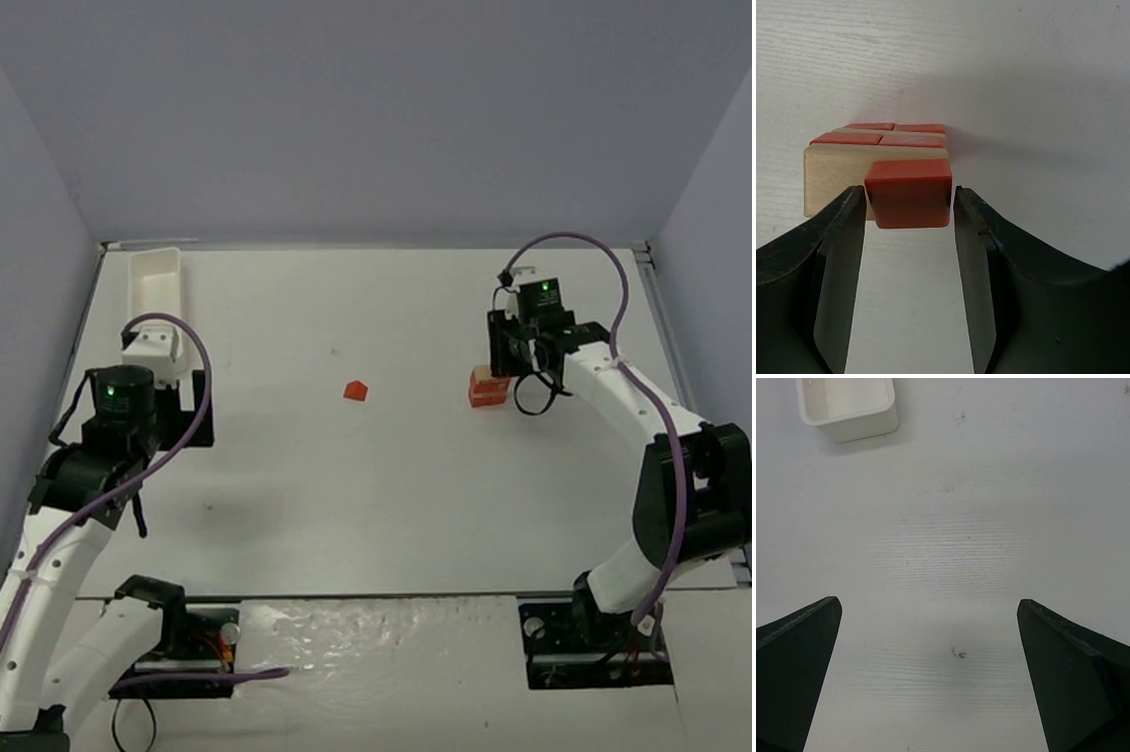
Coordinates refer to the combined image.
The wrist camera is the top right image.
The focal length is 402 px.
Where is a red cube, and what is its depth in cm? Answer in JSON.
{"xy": [908, 184], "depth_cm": 13.8}
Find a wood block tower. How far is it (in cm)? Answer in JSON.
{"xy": [832, 173], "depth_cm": 16.0}
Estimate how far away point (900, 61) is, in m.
0.24
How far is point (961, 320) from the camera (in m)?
0.26
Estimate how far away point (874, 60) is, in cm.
24.0
